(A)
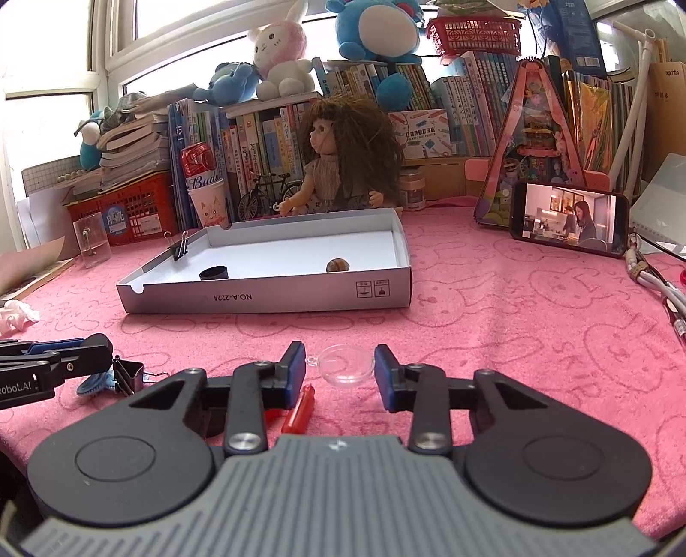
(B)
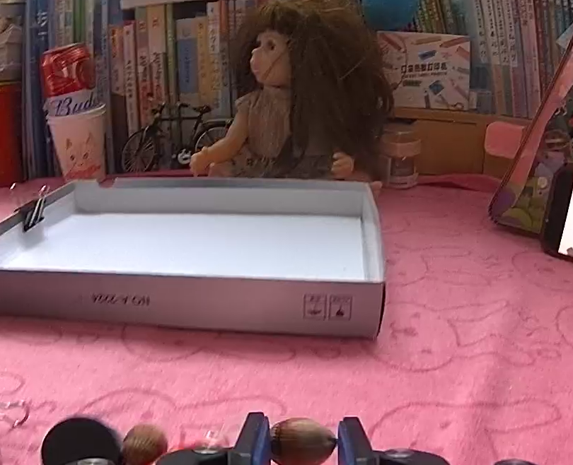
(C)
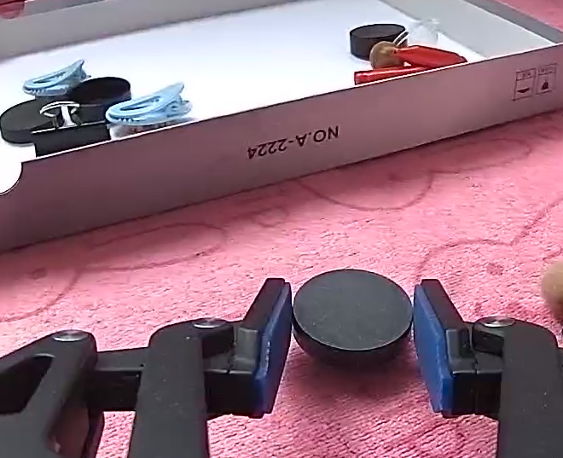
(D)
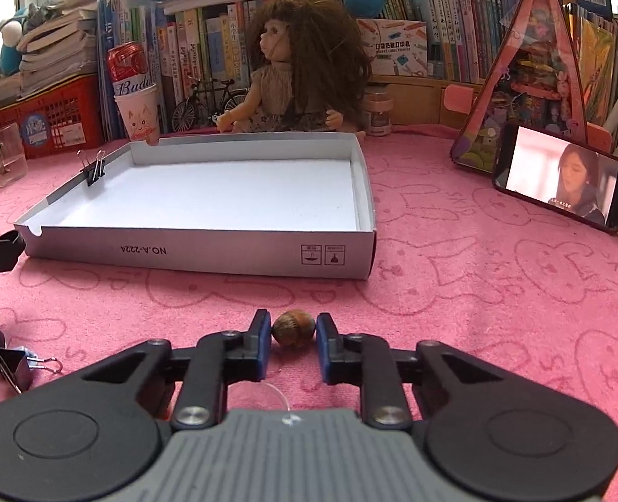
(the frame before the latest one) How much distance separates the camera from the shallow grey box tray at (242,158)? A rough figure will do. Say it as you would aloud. two hundred thirty-four millimetres
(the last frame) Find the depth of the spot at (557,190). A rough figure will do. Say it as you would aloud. two hundred eighty-three millimetres
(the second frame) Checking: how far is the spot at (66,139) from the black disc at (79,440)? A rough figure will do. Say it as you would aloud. five hundred ten millimetres
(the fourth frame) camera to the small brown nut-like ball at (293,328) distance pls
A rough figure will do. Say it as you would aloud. one hundred forty-eight millimetres
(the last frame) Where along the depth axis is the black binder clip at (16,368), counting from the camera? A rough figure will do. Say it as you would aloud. one hundred eleven millimetres
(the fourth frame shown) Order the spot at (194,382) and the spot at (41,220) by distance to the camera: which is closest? the spot at (194,382)
